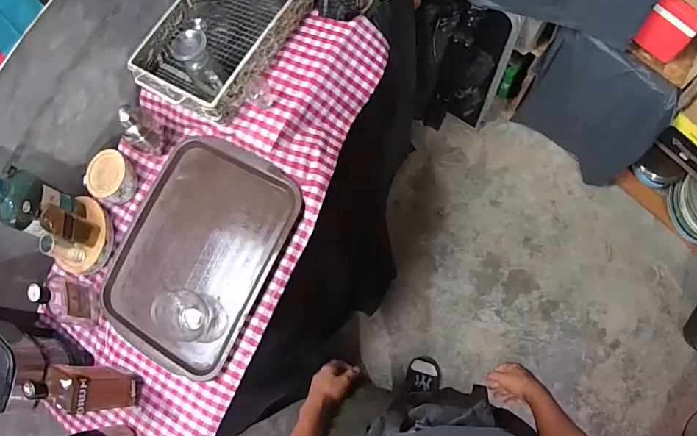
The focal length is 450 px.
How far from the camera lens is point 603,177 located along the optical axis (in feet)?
4.63

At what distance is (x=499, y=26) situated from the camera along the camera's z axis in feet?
3.47

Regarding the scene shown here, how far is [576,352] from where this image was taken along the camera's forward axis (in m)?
1.31

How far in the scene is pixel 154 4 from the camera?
802mm

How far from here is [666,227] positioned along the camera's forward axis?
1379mm

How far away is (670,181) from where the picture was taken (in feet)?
4.31

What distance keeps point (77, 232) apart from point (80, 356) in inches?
9.77

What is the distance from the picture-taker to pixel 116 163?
0.80 metres

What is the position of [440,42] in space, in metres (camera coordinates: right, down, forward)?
(0.244, -0.473, 1.140)

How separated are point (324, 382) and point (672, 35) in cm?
108.4

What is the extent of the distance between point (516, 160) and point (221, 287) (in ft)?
3.67

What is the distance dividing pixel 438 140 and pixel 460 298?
551 millimetres

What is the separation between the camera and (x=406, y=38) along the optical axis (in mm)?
1057

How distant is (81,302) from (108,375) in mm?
203

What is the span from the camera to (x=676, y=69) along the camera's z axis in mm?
912

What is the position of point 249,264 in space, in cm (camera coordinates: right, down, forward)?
(-17.8, 8.5, 80.3)

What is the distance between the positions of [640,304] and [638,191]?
41.6 cm

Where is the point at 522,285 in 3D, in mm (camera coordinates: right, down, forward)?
(563, 232, 1406)

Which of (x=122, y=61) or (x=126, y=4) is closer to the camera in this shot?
(x=126, y=4)
